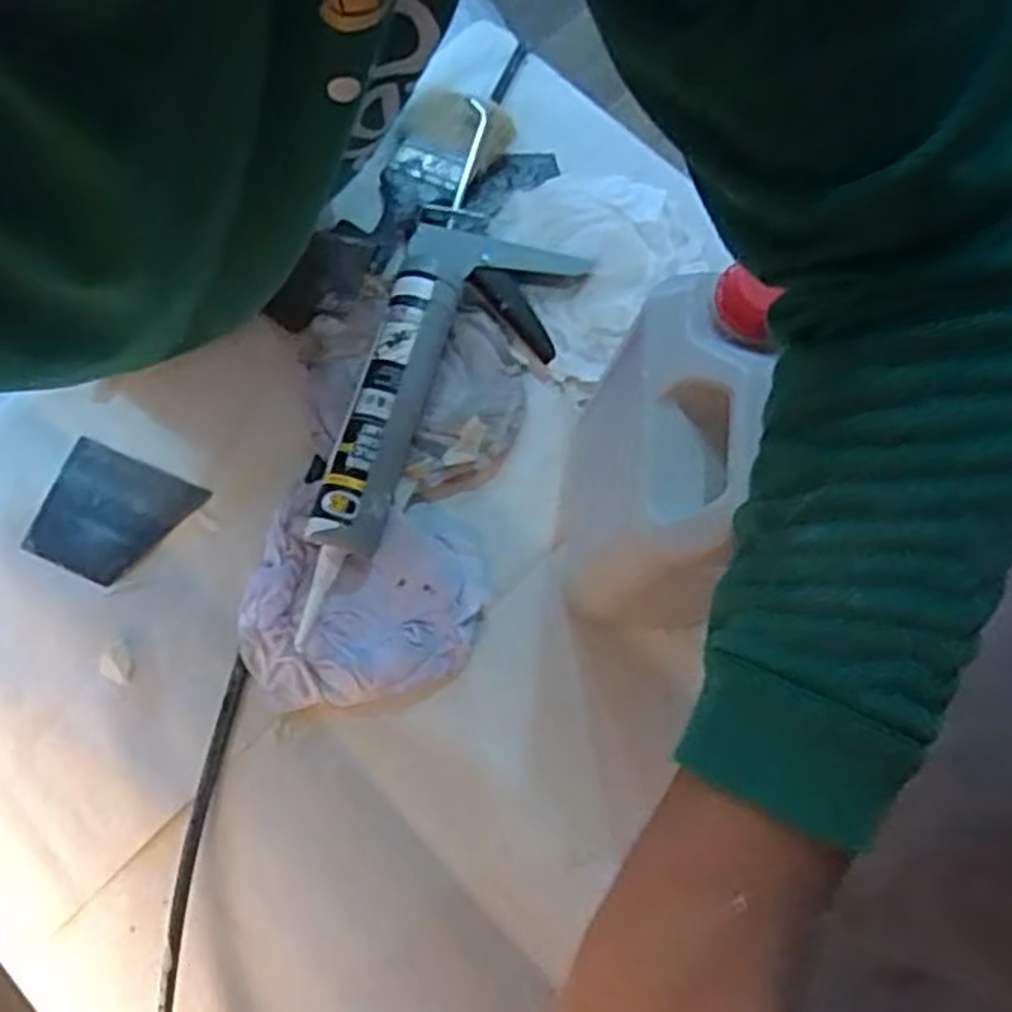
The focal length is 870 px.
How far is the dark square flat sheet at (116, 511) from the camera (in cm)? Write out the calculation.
Edges: (74, 445), (203, 506)
Real span ~ 11.1 cm
Span in pixels = sqrt((203 - 74)**2 + (506 - 445)**2) = 143 px
Distance from the camera = focal length * real span / span in pixels = 870 * 11.1 / 143 = 67.5 cm
